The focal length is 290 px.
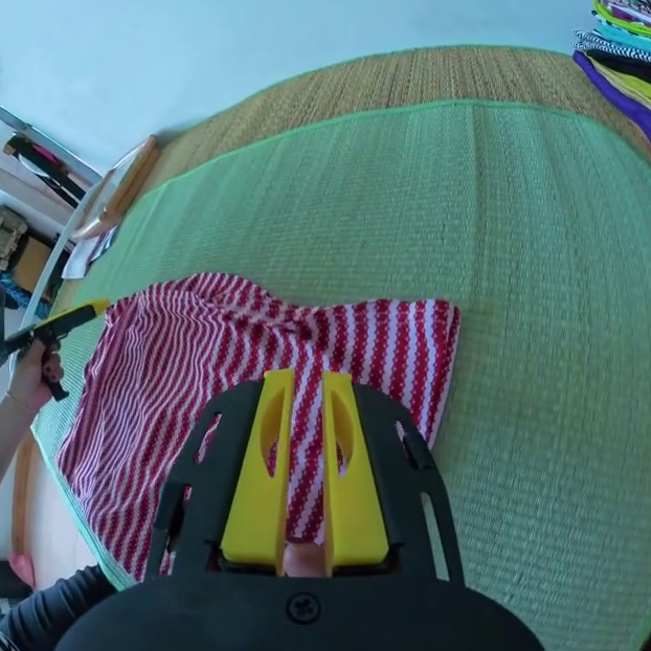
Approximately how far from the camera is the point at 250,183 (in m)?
0.484

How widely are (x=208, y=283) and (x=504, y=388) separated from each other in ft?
1.279

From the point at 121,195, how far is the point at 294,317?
90.2 cm

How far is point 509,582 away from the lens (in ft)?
0.430

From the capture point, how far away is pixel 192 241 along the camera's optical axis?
1.626 ft

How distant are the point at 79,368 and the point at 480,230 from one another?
32.71 inches

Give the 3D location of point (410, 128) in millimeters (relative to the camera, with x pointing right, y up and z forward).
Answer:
(126, 291, 374)

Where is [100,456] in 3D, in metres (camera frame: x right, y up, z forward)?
(-0.355, -0.192, 0.342)

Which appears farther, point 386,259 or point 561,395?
point 386,259

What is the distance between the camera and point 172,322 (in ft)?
1.284

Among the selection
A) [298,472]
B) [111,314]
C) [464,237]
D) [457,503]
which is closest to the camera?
[457,503]

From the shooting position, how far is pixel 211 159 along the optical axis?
618mm

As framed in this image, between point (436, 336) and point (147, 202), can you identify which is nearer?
point (436, 336)

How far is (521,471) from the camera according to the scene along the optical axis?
0.168 meters

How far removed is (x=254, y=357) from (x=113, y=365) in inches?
13.81

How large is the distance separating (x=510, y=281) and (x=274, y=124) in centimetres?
57.1

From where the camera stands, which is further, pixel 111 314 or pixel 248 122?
pixel 248 122

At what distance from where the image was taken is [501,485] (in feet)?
0.555

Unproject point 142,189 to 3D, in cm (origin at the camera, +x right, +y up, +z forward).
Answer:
(-58.1, 47.2, 80.7)

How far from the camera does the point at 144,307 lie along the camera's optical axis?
0.430 m

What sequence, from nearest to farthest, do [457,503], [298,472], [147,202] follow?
1. [457,503]
2. [298,472]
3. [147,202]

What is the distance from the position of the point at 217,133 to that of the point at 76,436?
31.86 inches

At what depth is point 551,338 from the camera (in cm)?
19.8
